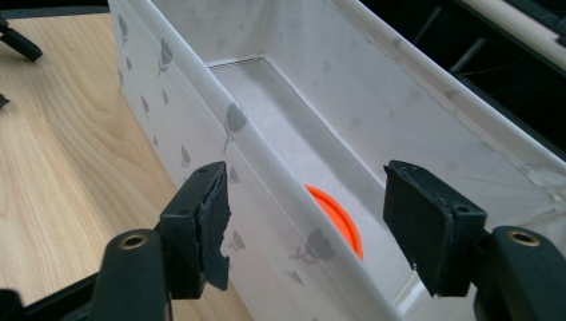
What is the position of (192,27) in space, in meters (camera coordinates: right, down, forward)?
(-0.129, -0.194, 0.417)

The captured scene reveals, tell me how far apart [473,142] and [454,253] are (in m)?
0.328

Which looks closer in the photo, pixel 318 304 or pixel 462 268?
pixel 462 268

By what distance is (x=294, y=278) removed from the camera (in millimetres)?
194

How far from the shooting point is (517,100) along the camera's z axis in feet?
4.524

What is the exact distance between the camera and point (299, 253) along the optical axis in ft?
0.581

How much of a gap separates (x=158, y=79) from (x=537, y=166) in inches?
15.32

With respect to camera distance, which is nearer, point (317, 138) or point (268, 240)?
point (268, 240)

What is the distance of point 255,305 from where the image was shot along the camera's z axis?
0.272m

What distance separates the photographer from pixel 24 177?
0.307m

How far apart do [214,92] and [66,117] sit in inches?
10.96

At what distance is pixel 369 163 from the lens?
18.06 inches

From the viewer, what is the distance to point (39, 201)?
0.297m

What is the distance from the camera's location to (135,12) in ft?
0.808

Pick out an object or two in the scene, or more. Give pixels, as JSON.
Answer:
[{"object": "orange disc", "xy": [339, 225]}]

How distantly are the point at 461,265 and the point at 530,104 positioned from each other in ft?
5.639

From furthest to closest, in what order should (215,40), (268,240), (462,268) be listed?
(215,40), (268,240), (462,268)

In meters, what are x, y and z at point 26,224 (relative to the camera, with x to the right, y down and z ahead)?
(-0.251, 0.061, 0.283)
